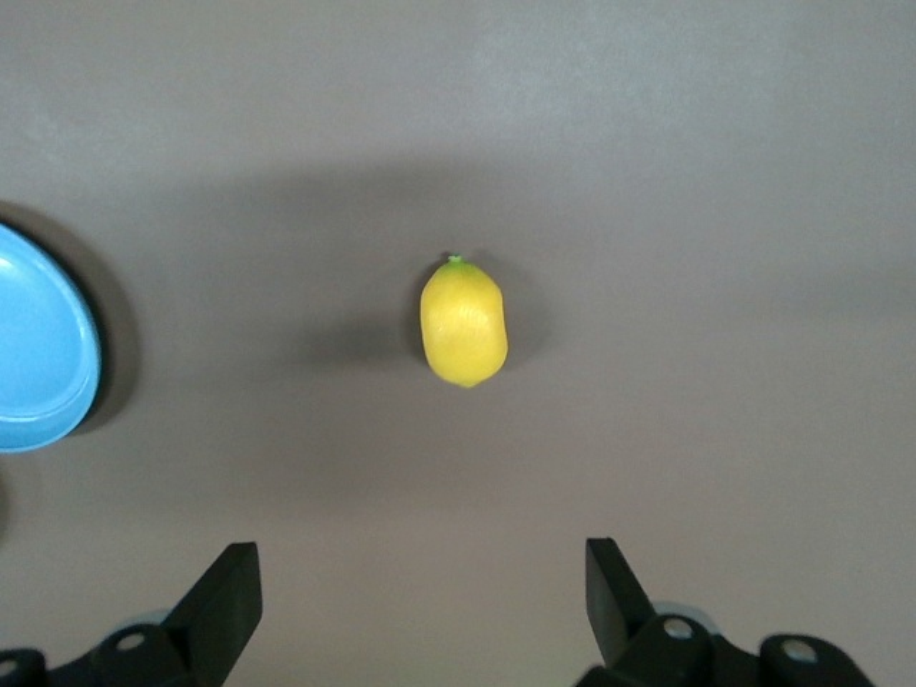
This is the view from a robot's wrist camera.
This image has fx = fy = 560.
Question: Which way — right or left — should the gripper move to back off from the blue plate seen at 49,335?
Answer: right

Question: Relative position in the image: is the blue plate seen at 49,335 right or left of the lemon?
Answer: left

Question: Down or up in the image: which way moves the gripper toward the blue plate seen at 49,335?
Answer: up

